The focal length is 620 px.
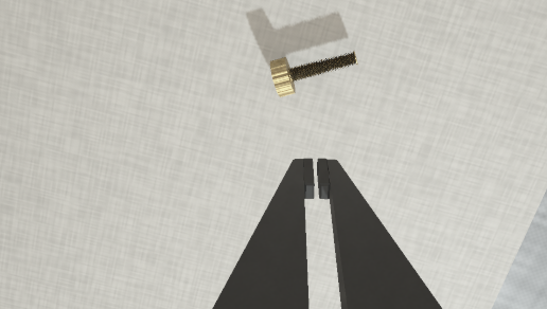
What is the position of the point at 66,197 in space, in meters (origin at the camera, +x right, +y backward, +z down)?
(-0.088, -0.269, 0.018)

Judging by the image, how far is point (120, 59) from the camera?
0.243 m

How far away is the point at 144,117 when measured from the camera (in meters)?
0.252

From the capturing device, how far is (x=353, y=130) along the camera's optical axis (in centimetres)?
24.8

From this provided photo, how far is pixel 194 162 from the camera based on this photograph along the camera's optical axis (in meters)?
0.258

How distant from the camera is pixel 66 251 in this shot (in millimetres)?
279

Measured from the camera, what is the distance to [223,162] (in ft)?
0.844

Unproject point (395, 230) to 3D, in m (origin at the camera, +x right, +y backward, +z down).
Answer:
(0.053, -0.264, 0.032)

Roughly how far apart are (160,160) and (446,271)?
0.435 feet

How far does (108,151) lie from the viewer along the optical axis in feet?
0.850

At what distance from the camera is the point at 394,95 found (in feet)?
0.791

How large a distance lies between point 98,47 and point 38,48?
0.077ft

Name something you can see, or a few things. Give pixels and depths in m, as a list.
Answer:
- bolt (304, 71): 0.231 m
